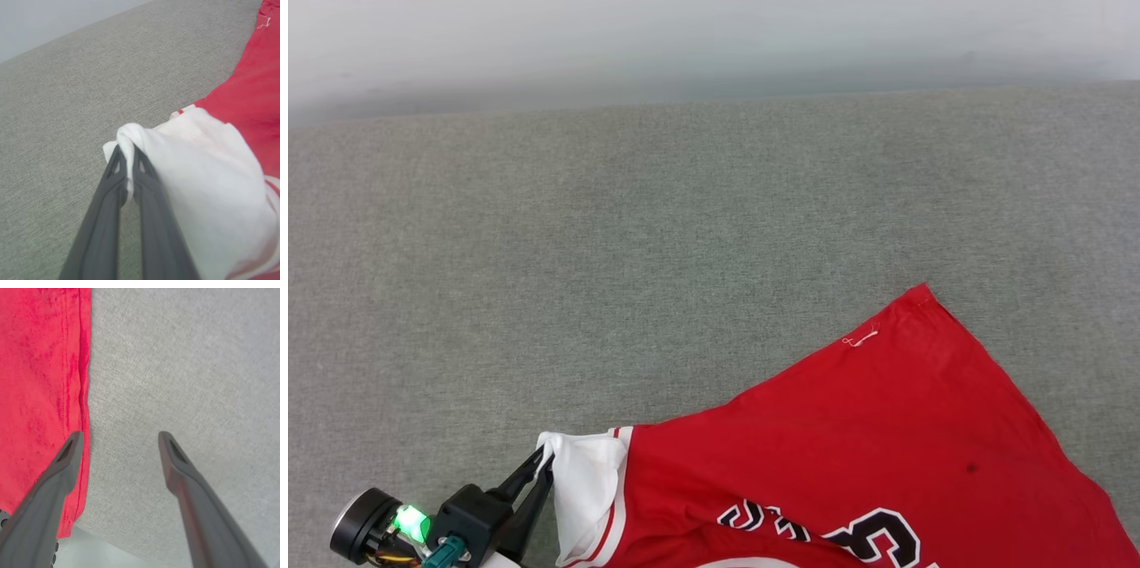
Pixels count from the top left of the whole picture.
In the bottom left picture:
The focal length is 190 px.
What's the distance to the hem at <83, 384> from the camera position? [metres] 0.179 metres.
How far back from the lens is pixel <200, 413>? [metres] 0.210 metres.
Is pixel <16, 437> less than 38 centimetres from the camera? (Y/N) Y.
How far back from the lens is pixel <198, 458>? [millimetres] 215 millimetres.
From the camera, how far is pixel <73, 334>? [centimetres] 17.0 centimetres.
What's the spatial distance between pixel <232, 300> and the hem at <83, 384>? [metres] 0.181 metres.
